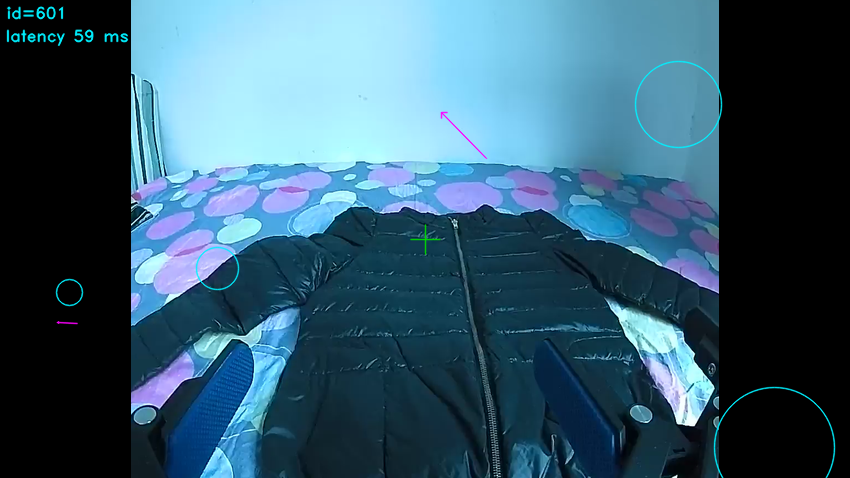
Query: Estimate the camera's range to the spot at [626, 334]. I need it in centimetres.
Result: 40.1
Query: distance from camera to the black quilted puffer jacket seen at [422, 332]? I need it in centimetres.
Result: 36.8
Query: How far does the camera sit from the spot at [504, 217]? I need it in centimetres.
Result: 62.6
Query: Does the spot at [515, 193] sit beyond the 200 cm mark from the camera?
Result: Nope
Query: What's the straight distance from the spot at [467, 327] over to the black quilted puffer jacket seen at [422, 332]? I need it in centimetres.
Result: 5.4
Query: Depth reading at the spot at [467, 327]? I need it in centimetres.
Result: 38.2
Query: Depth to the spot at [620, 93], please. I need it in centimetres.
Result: 85.2
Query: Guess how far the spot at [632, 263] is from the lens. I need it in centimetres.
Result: 49.9
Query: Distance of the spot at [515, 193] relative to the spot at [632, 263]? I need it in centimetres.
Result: 35.8
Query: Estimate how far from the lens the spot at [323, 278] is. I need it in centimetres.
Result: 46.8
